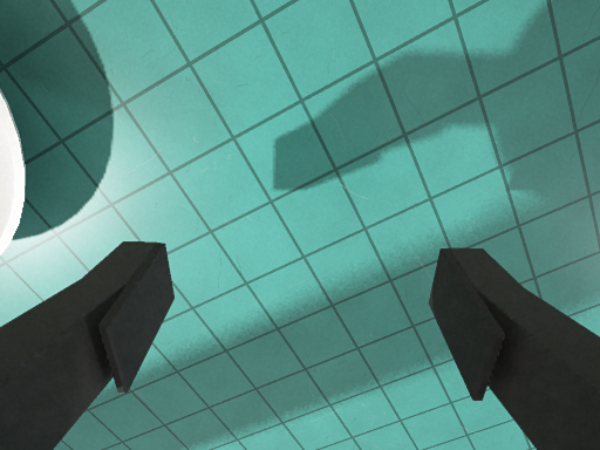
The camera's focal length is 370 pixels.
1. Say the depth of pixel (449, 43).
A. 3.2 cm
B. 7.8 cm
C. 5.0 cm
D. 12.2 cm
D
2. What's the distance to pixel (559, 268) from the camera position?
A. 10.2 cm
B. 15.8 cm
B
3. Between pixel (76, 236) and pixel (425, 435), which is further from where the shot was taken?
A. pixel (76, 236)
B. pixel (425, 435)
B
